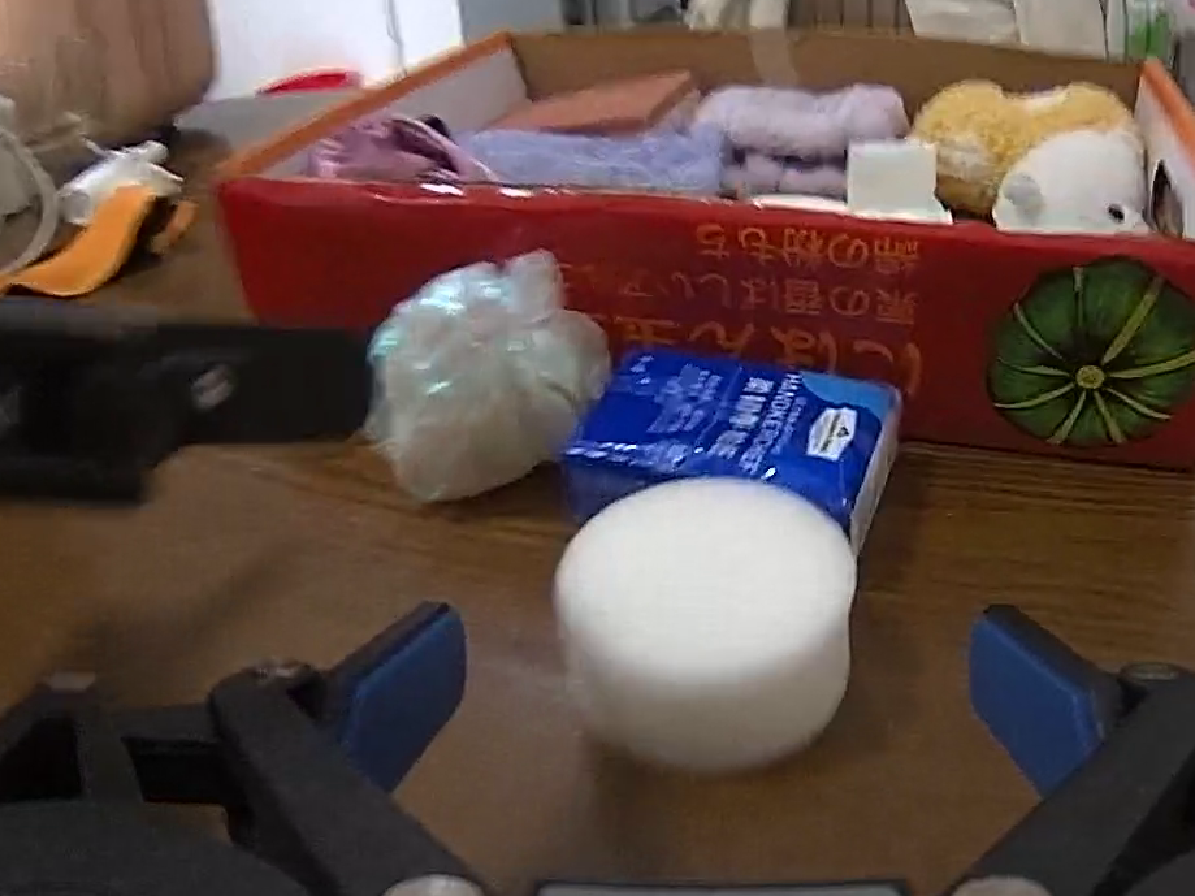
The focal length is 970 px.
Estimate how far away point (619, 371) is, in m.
0.264
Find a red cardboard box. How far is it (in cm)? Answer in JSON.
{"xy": [1098, 347], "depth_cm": 24.0}
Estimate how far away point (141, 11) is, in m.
0.548
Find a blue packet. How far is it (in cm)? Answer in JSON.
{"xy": [671, 418], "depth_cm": 24.5}
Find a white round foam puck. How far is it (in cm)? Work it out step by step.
Position in the image: (701, 600)
Edge pixels: (559, 626), (848, 626)
Size in the image = 848 - 559 = 289 px
True size: about 5.6 cm
Distance = focal length * true size / size in the image = 970 * 5.6 / 289 = 18.8 cm
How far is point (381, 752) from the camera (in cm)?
10.2
